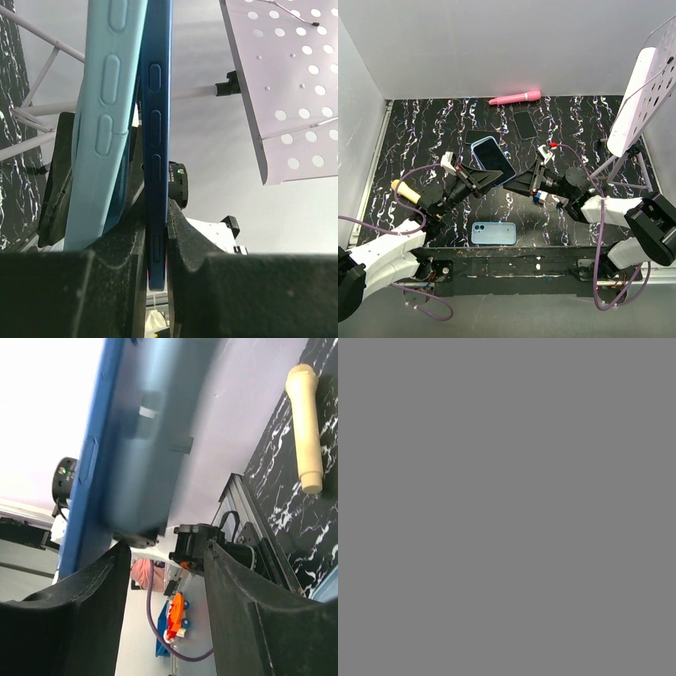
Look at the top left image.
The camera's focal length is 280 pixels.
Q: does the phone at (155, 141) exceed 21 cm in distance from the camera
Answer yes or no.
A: no
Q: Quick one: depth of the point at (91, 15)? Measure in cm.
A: 6.9 cm
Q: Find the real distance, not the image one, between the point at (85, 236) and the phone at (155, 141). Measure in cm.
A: 4.2 cm
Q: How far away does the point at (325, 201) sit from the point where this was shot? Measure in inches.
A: 33.0 in
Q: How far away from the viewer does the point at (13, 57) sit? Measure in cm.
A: 60.0 cm
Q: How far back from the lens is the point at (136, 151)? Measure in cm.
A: 22.3 cm
